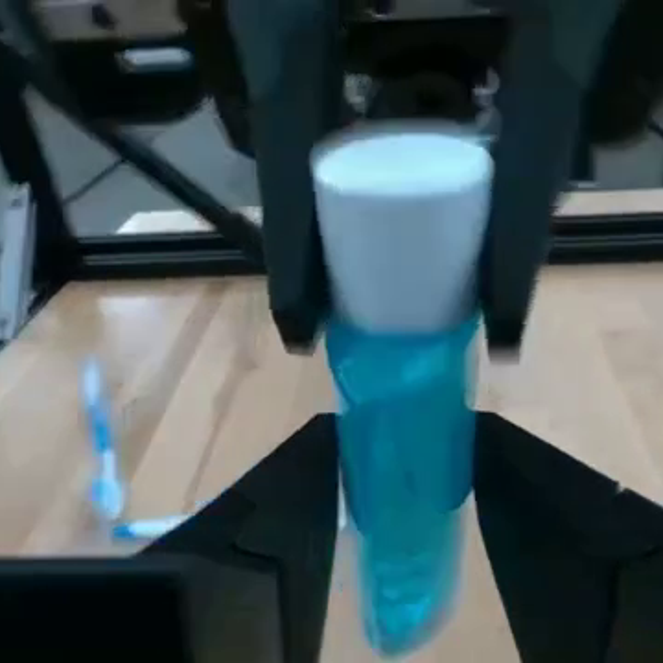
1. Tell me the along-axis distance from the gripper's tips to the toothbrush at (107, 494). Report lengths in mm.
The toothbrush at (107, 494) is 177 mm ahead.
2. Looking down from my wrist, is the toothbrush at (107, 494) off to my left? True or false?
True.
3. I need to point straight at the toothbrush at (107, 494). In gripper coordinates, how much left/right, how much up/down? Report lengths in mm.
You'd move 141 mm left and 140 mm down.
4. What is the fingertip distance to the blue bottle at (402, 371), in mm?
I'd put it at 29 mm.
